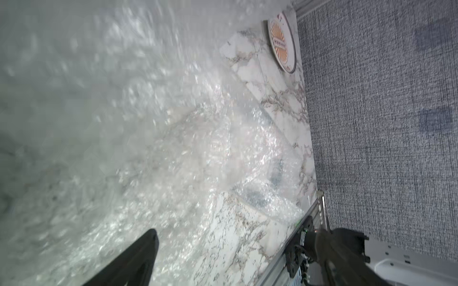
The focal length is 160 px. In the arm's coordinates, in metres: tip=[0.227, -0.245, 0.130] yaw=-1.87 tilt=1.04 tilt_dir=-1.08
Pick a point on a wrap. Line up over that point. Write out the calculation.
Wrap: pixel (124, 123)
Going straight down, the gripper lands at: (149, 210)
Error right in the image ~ -0.031 m
Error up in the image ~ 0.081 m
Image right, in the arm's axes = (cos(yaw), sin(yaw)) = (cos(-1.87), sin(-1.87)) = (-0.295, -0.956)
Image up, in the arm's axes = (-sin(yaw), cos(yaw)) = (0.956, -0.295)
Move = error right * image right + error up * image up = -0.031 * (-0.295, -0.956) + 0.081 * (0.956, -0.295) = (0.087, 0.006) m
Goal = tip + move = (0.227, -0.245) + (0.087, 0.006) = (0.314, -0.239) m
Length of the move = sqrt(0.087**2 + 0.006**2) = 0.087 m
Lined up to begin with (within 0.02 m)? 0.087 >= 0.02, so no
